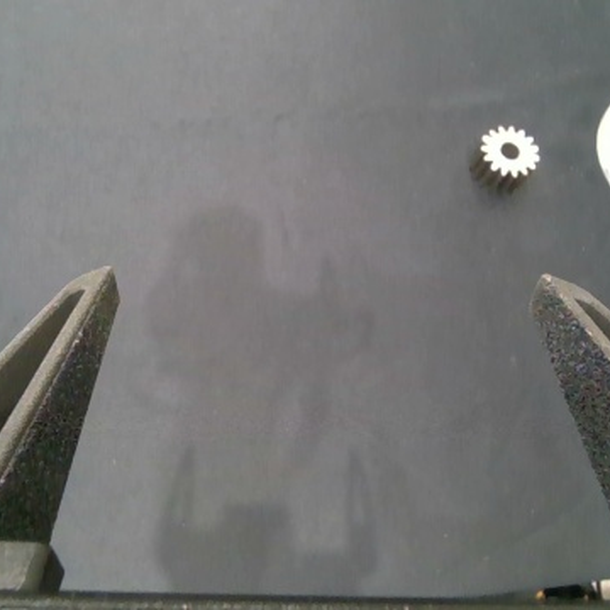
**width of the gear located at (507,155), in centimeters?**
3.9 centimeters

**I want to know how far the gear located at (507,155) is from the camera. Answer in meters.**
Estimated at 0.408 meters.

